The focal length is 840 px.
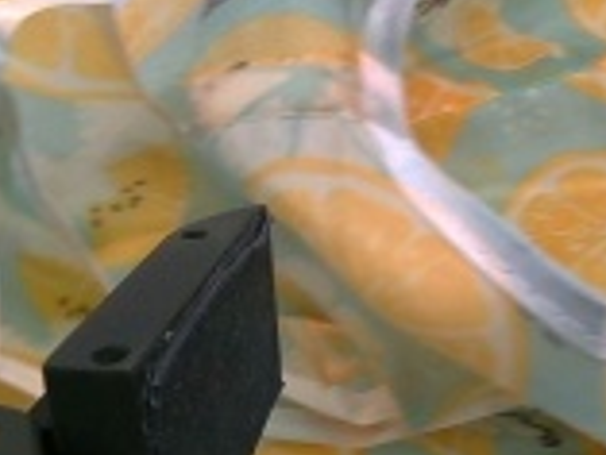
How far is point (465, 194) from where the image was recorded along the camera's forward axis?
127 millimetres

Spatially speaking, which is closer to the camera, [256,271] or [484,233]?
[256,271]

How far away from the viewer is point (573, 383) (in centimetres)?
12.0

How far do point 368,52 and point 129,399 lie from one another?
8.4 centimetres

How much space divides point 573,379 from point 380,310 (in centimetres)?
3.1

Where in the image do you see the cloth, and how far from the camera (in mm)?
[580, 175], 168 mm

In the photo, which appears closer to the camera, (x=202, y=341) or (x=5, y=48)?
(x=202, y=341)

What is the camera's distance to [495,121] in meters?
0.173

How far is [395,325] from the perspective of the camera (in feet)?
0.412

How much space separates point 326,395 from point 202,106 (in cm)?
5.0

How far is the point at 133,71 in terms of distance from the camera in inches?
6.16

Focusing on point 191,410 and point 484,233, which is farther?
point 484,233

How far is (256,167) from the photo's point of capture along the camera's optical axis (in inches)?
5.23

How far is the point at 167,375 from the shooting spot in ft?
0.240

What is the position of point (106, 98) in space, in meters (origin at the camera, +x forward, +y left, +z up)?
(0.154, 0.033, 0.022)

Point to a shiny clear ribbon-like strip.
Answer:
(465, 202)

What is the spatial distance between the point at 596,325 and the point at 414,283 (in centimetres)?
2.8

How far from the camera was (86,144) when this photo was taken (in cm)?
15.4

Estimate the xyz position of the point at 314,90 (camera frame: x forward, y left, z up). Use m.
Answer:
(0.135, -0.002, 0.021)
